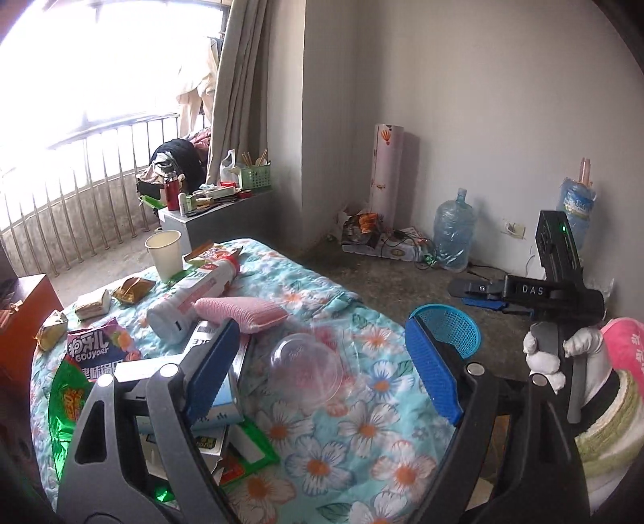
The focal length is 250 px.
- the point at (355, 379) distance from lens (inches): 10.7
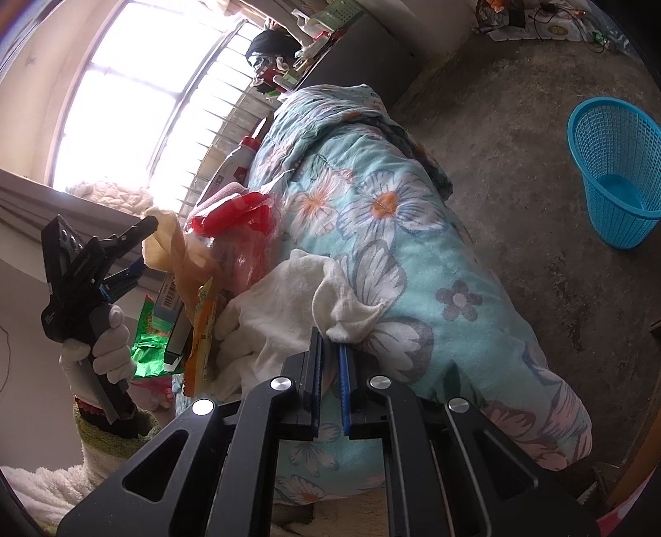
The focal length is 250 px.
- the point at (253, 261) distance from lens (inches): 7.4
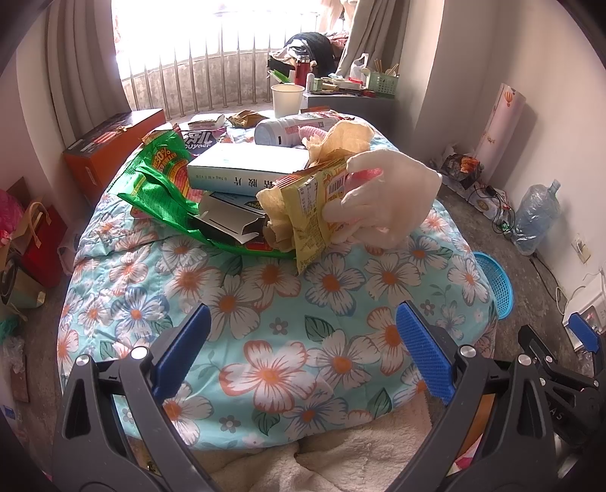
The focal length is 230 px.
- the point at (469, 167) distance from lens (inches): 41.9
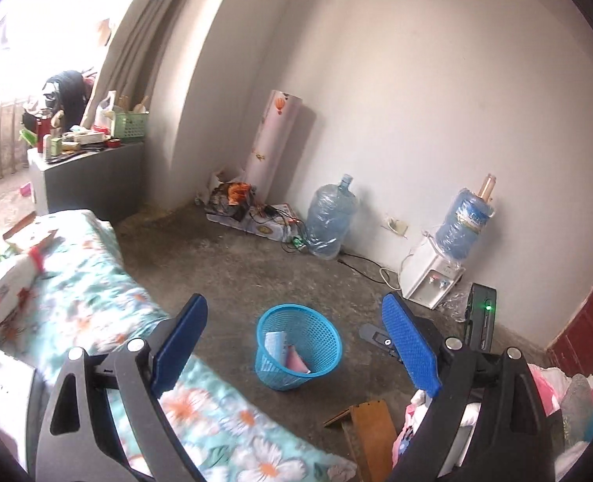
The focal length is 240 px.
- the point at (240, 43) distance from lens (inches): 38.3
